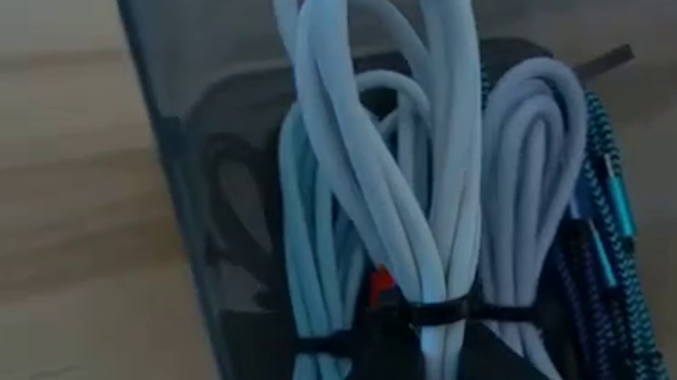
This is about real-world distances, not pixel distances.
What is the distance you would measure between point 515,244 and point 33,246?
10.8 centimetres

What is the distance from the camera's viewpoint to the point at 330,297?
5.32 inches

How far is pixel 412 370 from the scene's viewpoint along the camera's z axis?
7.9 centimetres

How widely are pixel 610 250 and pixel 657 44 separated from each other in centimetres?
8.9

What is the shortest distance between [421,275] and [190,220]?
2.98 inches

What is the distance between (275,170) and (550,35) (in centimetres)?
10.2

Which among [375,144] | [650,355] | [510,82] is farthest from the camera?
[650,355]

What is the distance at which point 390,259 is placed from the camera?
89mm

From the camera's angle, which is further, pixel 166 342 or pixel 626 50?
pixel 626 50

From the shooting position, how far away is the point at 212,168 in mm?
148

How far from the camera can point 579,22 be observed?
0.193 meters

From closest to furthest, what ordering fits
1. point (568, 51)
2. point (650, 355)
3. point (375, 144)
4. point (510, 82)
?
1. point (375, 144)
2. point (510, 82)
3. point (650, 355)
4. point (568, 51)

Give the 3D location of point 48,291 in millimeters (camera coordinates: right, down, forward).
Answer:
(-65, 23, 135)

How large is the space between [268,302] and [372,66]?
68mm

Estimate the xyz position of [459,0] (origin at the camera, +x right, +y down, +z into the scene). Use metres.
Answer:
(0.018, -0.028, 0.089)

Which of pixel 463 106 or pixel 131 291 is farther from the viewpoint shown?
pixel 131 291

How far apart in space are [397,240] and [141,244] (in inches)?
3.09

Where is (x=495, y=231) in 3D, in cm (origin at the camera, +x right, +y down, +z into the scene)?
(3.5, 0.9, 12.7)

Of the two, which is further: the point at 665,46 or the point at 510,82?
the point at 665,46

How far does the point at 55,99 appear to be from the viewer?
0.464 ft

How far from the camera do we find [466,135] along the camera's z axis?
0.298ft

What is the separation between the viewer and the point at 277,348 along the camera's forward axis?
0.476ft

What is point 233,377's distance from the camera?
0.143 m
